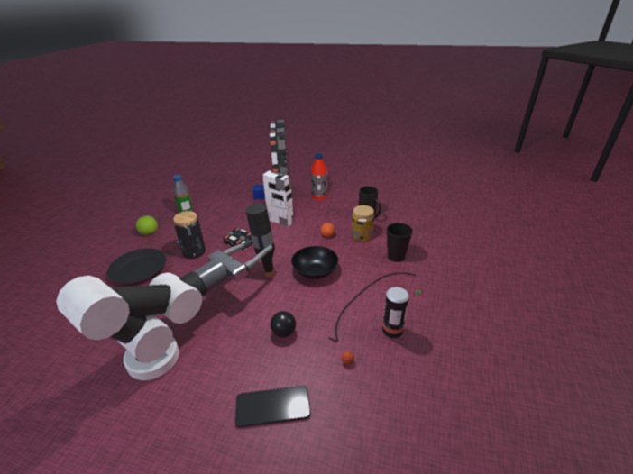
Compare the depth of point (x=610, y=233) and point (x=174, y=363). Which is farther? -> point (x=610, y=233)
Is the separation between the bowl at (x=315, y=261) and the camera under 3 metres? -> yes
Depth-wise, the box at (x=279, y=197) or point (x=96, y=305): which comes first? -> point (x=96, y=305)
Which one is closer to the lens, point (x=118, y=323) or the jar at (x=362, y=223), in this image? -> point (x=118, y=323)
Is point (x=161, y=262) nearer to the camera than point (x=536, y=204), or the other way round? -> point (x=161, y=262)
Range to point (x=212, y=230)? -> about 1.38 metres
